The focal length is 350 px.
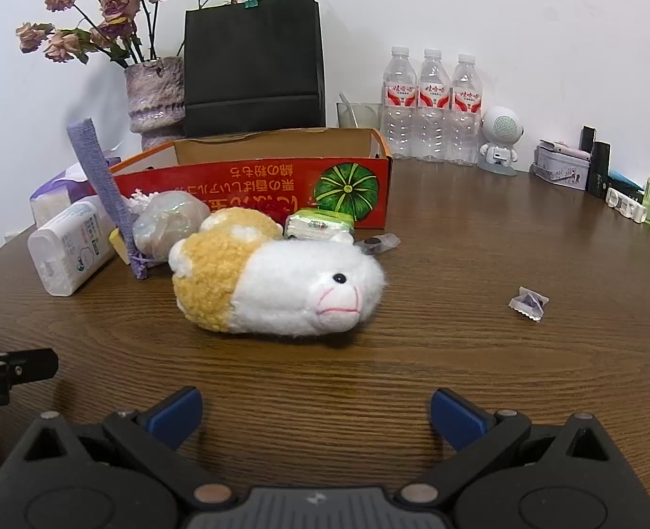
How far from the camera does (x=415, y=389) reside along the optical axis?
0.535ft

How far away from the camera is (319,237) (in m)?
0.265

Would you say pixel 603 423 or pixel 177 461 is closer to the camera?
pixel 177 461

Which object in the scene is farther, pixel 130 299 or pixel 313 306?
pixel 130 299

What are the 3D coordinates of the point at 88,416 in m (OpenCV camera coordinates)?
(-0.125, 0.076, 0.141)

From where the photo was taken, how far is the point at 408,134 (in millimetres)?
627

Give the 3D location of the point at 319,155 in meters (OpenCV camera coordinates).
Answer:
(-0.008, -0.167, 0.518)

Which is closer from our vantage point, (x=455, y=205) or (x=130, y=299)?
(x=130, y=299)

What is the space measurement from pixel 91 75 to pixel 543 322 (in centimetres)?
102.1

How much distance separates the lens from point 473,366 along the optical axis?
0.573ft

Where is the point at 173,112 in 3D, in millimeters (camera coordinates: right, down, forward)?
(-291, -306, 600)

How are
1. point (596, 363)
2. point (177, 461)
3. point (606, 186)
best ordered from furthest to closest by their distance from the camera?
1. point (606, 186)
2. point (596, 363)
3. point (177, 461)

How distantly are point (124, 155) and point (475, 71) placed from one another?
2.661 feet

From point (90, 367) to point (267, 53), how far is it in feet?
1.823

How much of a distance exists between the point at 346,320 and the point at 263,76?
53.4 centimetres

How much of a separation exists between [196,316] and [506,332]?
187 mm

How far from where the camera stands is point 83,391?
6.17 inches

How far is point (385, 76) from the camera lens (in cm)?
58.3

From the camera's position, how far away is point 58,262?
0.230 meters

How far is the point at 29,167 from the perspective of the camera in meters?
0.793

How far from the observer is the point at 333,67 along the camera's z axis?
24.44 inches

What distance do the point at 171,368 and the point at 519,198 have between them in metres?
0.494

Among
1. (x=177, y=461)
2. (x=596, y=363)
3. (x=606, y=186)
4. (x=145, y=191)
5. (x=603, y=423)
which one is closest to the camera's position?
(x=177, y=461)
